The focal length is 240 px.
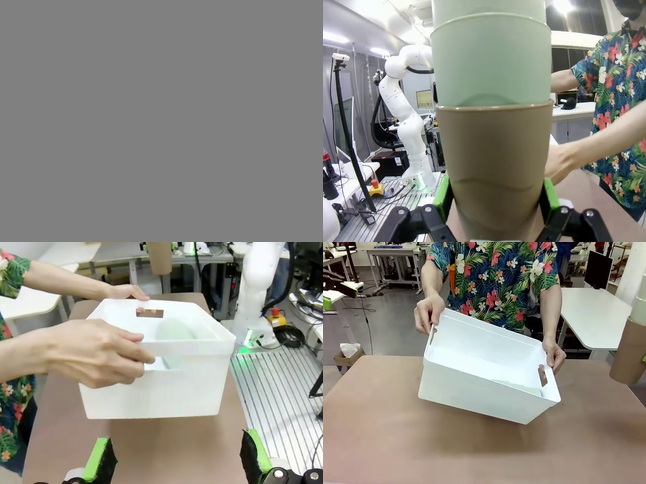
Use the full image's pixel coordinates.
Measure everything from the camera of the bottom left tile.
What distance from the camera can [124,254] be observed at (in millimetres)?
1736

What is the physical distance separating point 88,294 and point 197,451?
525mm

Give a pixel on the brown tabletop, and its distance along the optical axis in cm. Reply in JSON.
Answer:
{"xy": [172, 469], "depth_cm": 51.1}

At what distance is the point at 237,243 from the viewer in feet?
6.402

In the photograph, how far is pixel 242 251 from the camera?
1806 millimetres

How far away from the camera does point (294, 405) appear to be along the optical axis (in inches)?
30.48

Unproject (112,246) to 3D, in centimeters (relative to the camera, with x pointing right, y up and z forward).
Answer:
(-42.7, 105.1, 190.9)

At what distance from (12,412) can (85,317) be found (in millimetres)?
513

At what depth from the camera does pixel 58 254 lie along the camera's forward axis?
6.337ft

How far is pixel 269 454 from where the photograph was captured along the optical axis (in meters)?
0.652

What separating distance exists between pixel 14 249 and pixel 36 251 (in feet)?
1.508

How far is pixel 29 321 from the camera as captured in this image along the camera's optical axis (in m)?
2.058

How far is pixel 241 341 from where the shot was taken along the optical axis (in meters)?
0.986

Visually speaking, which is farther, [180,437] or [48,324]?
[48,324]

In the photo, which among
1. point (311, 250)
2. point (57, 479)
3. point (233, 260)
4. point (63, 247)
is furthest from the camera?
point (311, 250)

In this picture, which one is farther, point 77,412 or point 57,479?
point 77,412

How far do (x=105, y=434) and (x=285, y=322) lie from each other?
943 mm

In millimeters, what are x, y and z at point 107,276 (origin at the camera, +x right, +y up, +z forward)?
(-519, 836, 2137)
